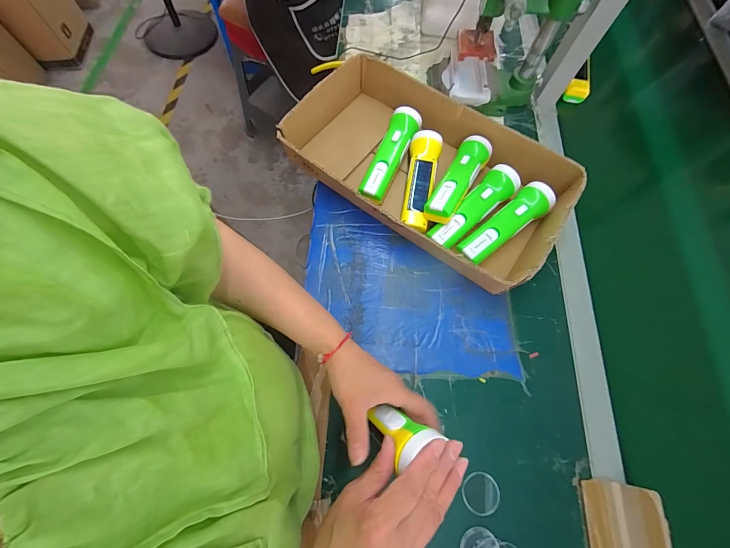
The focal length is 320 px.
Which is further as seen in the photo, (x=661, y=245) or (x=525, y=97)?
(x=661, y=245)

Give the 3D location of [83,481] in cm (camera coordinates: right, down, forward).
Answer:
(-13.0, 9.6, 14.9)

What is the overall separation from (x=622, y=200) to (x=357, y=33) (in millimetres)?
955

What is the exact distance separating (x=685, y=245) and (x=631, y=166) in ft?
0.944

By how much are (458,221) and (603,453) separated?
37.2 centimetres

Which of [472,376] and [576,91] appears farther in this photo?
[576,91]

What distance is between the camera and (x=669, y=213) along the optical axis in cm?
94.2

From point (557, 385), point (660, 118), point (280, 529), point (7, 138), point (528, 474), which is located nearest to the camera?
point (7, 138)

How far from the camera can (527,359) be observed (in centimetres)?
46.8

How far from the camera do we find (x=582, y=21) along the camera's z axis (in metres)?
0.535

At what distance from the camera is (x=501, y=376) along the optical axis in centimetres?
45.6

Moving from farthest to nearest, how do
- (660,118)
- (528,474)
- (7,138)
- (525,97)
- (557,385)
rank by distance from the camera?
(660,118) > (525,97) > (557,385) > (528,474) > (7,138)

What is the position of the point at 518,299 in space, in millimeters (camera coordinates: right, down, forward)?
(235, 39, 494)

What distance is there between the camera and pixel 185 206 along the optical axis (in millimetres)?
208

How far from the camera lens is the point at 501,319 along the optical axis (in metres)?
0.483

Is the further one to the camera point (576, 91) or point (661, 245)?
point (661, 245)

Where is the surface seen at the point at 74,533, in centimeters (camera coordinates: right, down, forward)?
(-13.1, 11.7, 14.5)

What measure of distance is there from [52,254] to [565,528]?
0.568m

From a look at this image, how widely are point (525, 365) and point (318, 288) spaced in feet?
1.059

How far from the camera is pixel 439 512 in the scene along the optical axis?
0.856 feet

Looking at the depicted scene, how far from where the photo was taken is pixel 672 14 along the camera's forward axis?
1095 millimetres

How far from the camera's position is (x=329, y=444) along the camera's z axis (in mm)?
419

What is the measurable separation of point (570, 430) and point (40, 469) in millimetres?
534
